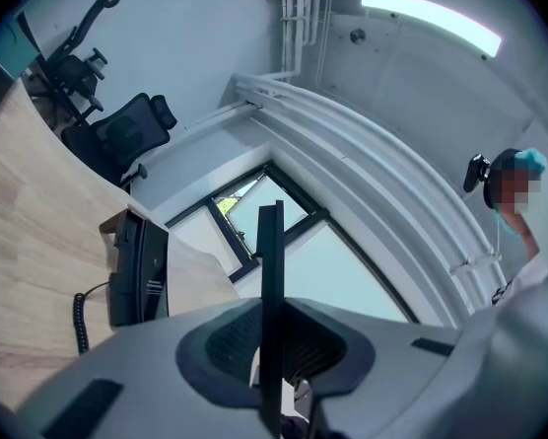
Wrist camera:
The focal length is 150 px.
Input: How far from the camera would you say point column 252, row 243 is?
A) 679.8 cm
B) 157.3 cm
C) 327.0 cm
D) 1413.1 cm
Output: B) 157.3 cm
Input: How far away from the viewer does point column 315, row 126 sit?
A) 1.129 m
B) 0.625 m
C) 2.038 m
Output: A) 1.129 m
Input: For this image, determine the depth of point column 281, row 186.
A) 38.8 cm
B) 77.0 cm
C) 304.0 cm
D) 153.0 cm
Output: D) 153.0 cm
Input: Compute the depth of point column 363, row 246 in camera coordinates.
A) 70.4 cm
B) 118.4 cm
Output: B) 118.4 cm
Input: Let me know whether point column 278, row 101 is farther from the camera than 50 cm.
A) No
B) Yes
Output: B) Yes
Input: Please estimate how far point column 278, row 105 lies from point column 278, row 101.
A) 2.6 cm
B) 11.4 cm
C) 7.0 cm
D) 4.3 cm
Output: D) 4.3 cm
